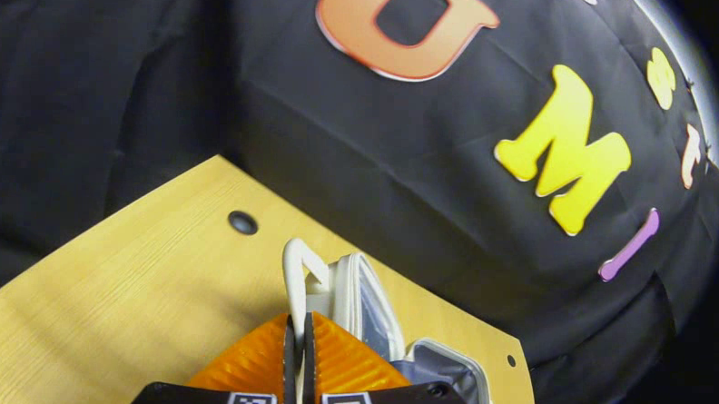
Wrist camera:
What is the true 3D distance from the surface at column 274, row 63 to the surface at column 427, row 36? (in inches) Answer in a sentence. It comes to 10.9 inches.
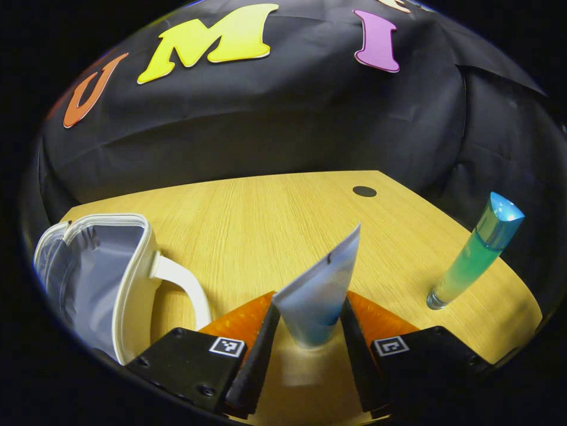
What is the true 3D distance from the surface at column 217, row 148 to the surface at column 369, row 332? (in inches) Answer in a sentence. It comes to 18.3 inches.
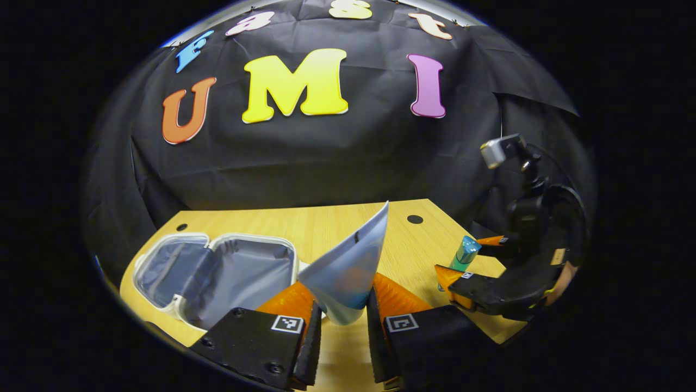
What is the true 3D distance from the surface at column 298, row 215 to the surface at column 437, row 208? (in inches) Answer in a sentence. It comes to 19.2 inches.
